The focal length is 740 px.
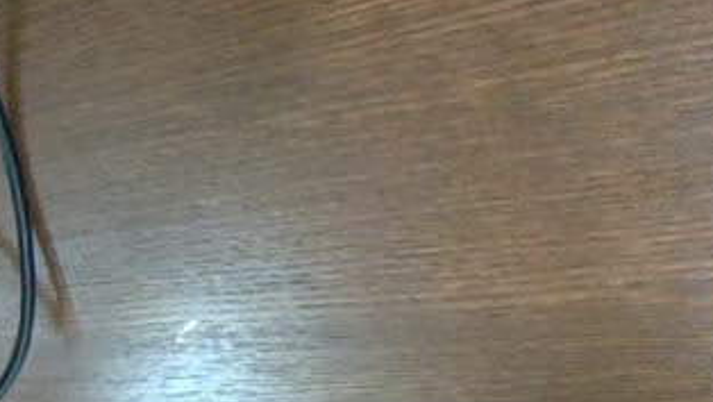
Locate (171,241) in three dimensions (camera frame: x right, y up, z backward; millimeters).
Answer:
(-61, -14, -244)

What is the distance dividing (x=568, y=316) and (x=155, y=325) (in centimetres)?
14.3

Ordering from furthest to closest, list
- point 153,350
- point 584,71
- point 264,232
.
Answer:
point 153,350 > point 264,232 > point 584,71

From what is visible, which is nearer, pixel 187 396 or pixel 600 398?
pixel 600 398

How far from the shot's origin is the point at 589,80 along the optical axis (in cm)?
18.0

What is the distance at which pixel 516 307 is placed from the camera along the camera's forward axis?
0.688ft

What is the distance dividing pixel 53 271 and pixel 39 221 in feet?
0.07

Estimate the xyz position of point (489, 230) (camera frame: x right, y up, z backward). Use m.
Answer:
(0.037, -0.008, -0.204)

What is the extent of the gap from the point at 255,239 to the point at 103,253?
0.200ft

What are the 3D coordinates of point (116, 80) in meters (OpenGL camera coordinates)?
(-0.072, 0.036, -0.227)

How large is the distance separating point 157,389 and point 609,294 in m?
0.17

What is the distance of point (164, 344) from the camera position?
0.865 feet

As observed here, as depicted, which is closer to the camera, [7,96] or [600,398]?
[600,398]

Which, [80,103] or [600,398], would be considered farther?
[80,103]

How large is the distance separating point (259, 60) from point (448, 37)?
5.4 cm

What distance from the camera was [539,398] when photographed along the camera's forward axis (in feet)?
0.72

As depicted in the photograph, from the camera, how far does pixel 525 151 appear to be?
0.628 feet

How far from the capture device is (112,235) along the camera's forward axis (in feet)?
0.83

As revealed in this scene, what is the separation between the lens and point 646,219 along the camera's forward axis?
0.19m

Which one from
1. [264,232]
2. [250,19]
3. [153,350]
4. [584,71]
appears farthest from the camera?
[153,350]

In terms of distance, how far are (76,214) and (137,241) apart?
25mm

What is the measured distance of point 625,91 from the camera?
17.7 centimetres

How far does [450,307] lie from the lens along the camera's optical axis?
217mm
